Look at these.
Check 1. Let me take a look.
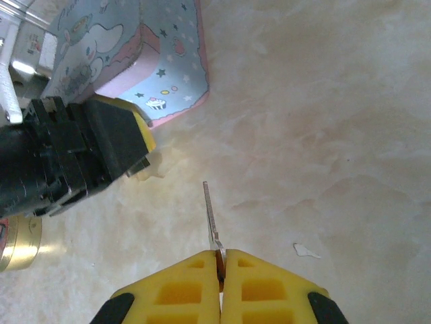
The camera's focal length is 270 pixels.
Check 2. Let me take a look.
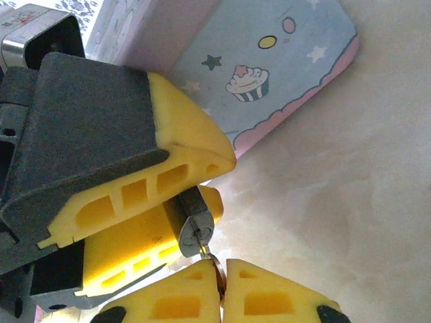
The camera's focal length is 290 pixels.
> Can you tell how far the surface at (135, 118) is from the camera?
approximately 8.7 centimeters
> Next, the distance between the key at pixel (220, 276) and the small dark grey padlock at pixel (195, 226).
approximately 2.4 centimeters
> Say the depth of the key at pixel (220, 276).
approximately 7.8 centimeters
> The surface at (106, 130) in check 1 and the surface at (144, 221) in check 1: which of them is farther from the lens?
the surface at (144, 221) in check 1
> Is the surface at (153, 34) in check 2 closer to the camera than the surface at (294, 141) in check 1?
yes
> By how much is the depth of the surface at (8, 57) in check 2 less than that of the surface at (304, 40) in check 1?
6.6 centimeters
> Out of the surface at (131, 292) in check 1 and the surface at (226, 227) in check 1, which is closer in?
the surface at (131, 292) in check 1
